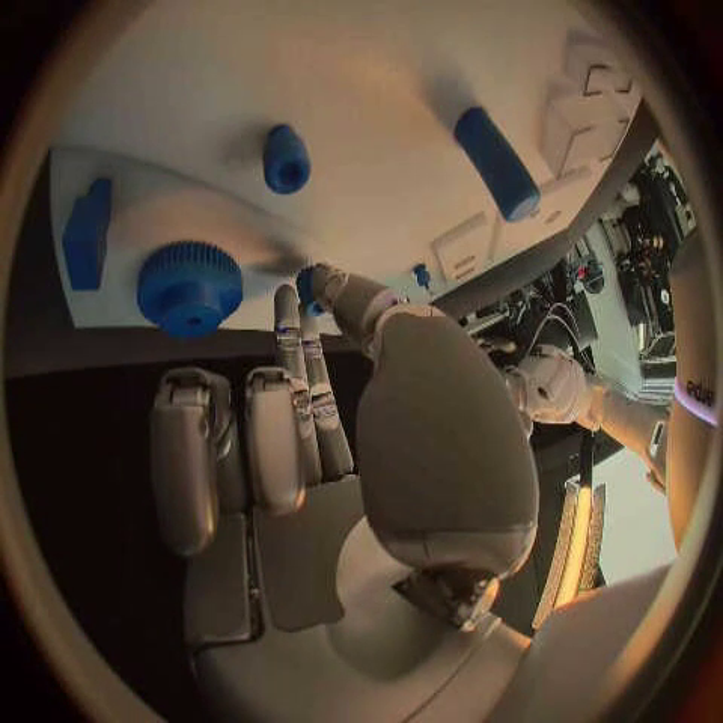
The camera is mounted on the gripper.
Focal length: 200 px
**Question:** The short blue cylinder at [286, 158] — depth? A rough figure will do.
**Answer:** 4 cm

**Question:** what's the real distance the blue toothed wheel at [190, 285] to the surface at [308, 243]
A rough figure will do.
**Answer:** 7 cm

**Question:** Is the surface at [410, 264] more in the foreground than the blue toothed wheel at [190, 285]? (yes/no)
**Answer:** No

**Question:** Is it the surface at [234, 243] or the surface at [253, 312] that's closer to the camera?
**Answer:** The surface at [234, 243]

